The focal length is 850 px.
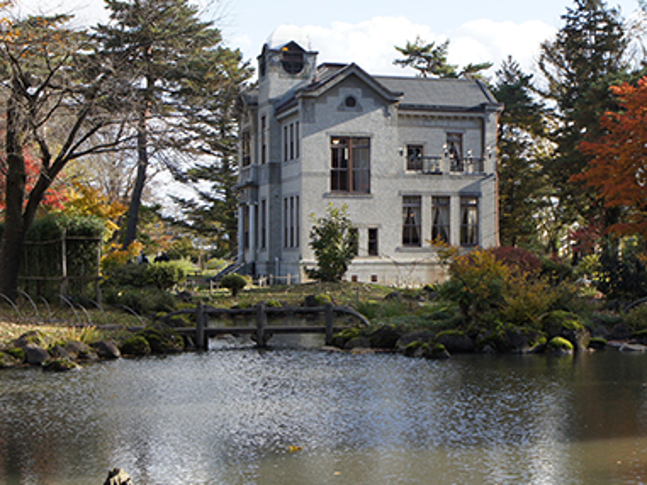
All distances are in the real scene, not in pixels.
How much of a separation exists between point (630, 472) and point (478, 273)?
10281 millimetres

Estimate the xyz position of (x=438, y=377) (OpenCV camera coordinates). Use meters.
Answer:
(2.00, 2.33, 14.64)

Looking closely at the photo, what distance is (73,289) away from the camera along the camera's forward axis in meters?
23.8

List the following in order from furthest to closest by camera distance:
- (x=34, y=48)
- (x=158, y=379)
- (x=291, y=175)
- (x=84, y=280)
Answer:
(x=291, y=175)
(x=84, y=280)
(x=34, y=48)
(x=158, y=379)

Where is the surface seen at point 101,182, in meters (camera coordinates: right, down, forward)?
(-13.16, -3.59, 51.92)

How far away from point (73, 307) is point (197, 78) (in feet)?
58.2

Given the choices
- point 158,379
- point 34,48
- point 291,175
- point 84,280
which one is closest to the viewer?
point 158,379

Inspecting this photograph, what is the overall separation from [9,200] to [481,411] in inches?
634

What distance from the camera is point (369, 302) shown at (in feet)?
75.4

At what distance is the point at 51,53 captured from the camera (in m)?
21.4

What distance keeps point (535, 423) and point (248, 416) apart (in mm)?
3809

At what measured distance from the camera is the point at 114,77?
21187 mm

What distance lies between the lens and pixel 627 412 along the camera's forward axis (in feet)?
36.7

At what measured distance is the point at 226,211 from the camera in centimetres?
4844

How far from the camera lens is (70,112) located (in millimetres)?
22263

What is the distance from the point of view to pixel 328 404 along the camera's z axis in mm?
12278

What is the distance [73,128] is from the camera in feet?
72.2

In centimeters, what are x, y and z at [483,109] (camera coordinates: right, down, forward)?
(667, -558, 3520)

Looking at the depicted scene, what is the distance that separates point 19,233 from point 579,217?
110ft

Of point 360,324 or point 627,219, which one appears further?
point 627,219

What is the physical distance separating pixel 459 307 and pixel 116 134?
10.6 metres

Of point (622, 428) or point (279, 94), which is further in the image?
point (279, 94)

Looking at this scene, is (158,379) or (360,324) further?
(360,324)
